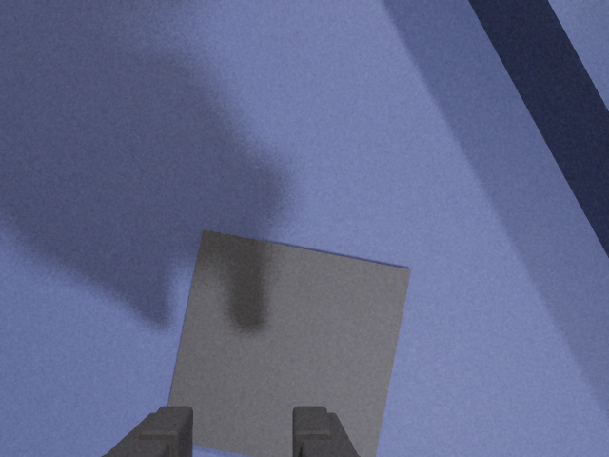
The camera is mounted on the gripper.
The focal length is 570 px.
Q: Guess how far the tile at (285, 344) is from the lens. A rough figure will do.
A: 21 cm
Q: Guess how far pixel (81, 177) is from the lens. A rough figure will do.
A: 21 cm
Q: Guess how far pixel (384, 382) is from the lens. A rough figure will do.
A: 21 cm
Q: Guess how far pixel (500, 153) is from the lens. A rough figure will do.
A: 21 cm
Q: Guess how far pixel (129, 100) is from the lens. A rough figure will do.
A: 21 cm
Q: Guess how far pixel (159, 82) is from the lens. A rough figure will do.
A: 21 cm
